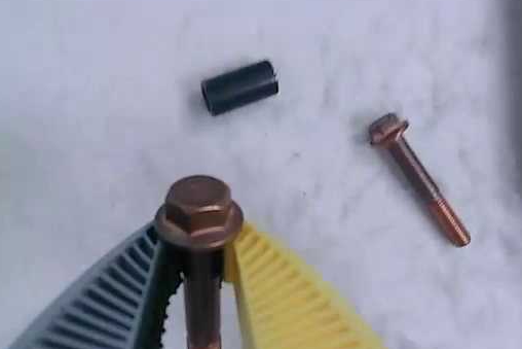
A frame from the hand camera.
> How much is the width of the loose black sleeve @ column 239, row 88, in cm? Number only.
1.7
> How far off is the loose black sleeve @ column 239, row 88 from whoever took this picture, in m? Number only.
0.216
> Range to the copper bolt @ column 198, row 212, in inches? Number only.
4.2
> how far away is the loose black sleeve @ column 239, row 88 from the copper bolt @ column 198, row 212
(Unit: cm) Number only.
11.7
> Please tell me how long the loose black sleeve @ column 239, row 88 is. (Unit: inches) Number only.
1.4
